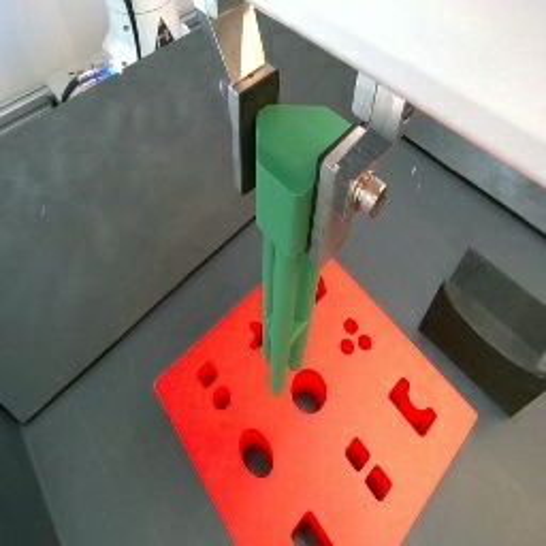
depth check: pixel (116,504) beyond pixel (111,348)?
No
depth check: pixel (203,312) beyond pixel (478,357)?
Yes
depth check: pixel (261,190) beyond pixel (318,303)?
No
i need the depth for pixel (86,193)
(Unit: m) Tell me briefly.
Close to 0.336 m.
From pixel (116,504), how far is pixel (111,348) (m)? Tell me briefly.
Best guess: 0.138 m.
